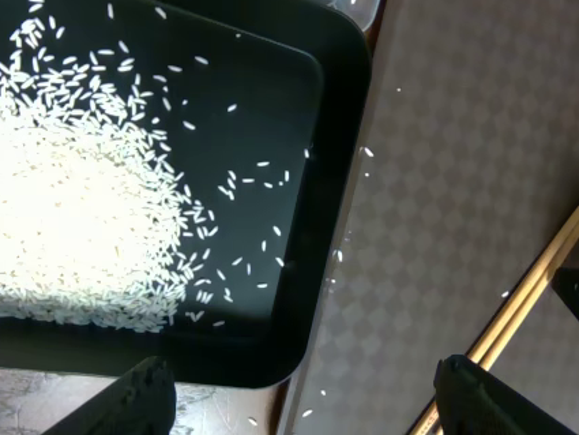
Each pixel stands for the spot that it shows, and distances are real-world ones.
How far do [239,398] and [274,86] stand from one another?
179mm

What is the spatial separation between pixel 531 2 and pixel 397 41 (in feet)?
0.339

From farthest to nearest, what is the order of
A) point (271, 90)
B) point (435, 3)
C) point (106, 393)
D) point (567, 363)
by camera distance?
point (567, 363), point (435, 3), point (271, 90), point (106, 393)

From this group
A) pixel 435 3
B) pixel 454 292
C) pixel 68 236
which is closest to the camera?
pixel 68 236

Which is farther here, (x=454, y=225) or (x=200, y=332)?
(x=454, y=225)

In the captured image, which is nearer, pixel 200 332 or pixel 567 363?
pixel 200 332

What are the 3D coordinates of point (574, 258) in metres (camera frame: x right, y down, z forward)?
(0.208, 0.030, 0.315)

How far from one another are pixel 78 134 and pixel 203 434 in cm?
17.8

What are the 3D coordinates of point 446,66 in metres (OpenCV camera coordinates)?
(0.096, -0.092, 0.269)

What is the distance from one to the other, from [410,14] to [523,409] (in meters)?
0.248

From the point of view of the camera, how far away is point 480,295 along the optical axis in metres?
0.295

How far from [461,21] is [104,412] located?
283mm

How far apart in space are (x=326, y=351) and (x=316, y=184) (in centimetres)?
10.1

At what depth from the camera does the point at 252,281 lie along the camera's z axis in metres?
0.250

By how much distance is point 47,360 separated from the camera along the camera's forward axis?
19.7 centimetres

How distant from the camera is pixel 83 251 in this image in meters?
0.221

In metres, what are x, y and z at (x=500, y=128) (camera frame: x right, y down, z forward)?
(0.138, -0.058, 0.285)

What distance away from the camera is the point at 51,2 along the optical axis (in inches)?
8.17

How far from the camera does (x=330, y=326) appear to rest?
0.871ft

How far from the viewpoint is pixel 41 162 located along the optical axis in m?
0.213

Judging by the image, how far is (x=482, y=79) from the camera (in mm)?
277

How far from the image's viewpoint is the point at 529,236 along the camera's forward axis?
0.301 meters

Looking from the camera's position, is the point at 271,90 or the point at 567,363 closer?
the point at 271,90
